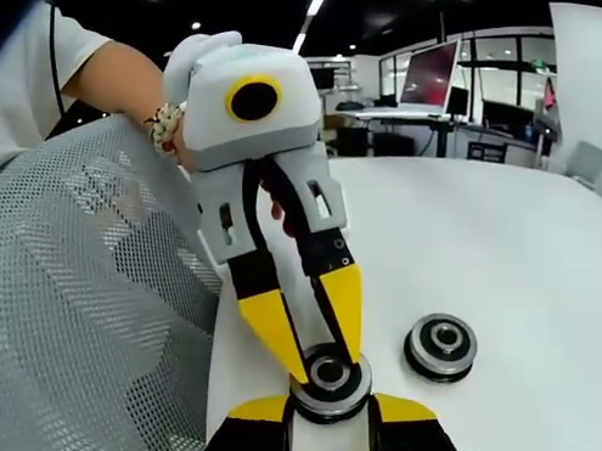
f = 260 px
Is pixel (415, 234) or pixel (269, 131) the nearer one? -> pixel (269, 131)
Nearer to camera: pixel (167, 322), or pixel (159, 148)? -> pixel (167, 322)
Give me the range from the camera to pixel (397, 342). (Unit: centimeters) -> 13.8
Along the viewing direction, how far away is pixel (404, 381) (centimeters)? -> 11.3
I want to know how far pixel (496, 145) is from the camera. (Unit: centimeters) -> 158.4
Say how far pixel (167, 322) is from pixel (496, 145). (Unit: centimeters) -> 231.8
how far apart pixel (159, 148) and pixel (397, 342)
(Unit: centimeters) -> 23.5
